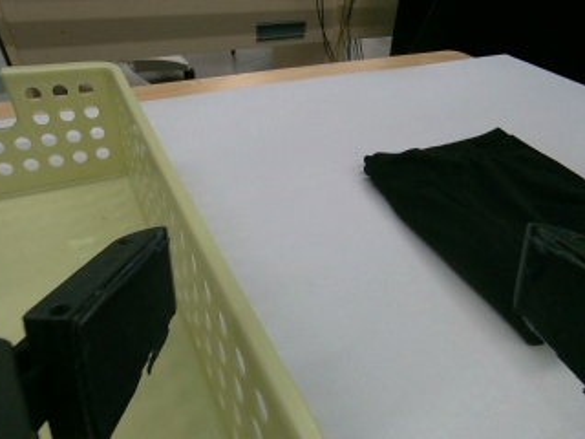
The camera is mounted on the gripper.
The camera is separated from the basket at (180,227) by 16.1 centimetres.
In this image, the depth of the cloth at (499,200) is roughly 29.4 centimetres.
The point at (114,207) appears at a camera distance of 27.6 centimetres.
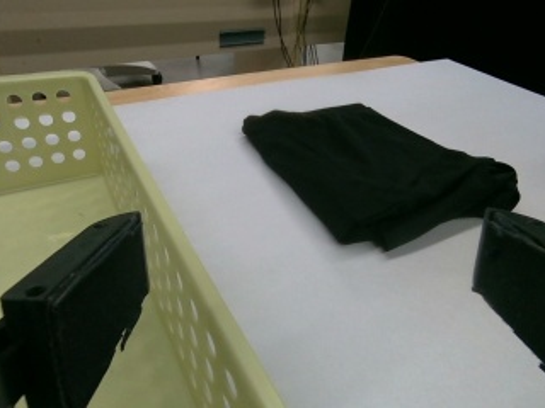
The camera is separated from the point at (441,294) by 23.6 centimetres.
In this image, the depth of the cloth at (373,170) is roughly 32.6 centimetres.
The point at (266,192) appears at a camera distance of 30.6 centimetres.
